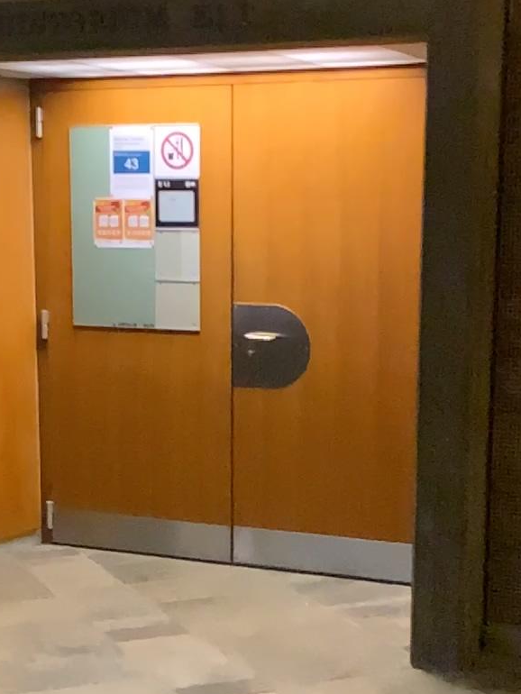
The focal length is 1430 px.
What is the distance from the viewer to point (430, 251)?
482 centimetres

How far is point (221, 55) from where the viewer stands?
4848 millimetres

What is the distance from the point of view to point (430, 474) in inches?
189

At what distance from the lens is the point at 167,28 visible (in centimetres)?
494

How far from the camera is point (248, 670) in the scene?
471cm

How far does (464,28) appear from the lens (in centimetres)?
478

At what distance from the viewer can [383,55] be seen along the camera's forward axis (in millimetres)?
4794

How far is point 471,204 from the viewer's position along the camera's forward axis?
480 cm
